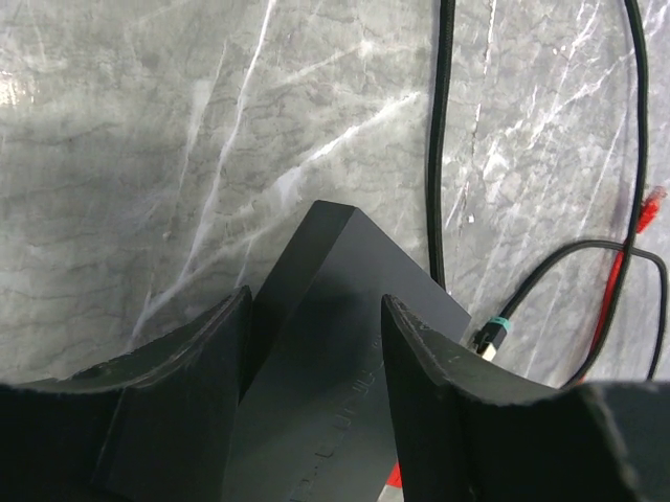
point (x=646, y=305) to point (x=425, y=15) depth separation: 30 centimetres
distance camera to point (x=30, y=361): 12 centimetres
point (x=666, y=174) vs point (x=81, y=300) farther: Point (x=666, y=174)
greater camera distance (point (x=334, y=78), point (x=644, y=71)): Point (x=644, y=71)
